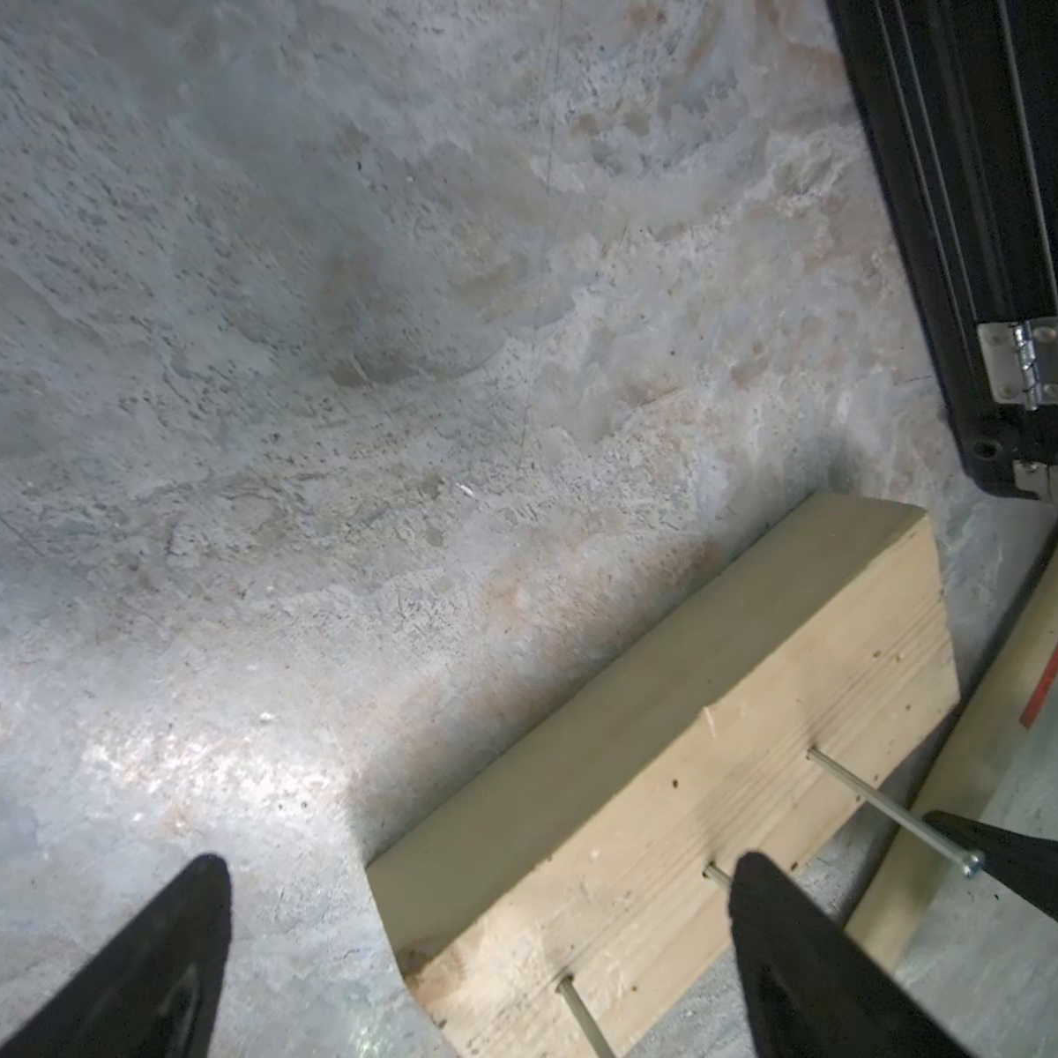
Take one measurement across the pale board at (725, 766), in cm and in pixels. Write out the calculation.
Actual size: about 19.8 cm
Edges: (429, 1013), (940, 587)
Size in pixels = sqrt((940 - 429)^2 + (1013 - 587)^2) = 665 px
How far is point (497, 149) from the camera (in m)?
0.152
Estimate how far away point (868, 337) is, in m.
0.220
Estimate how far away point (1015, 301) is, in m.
0.197
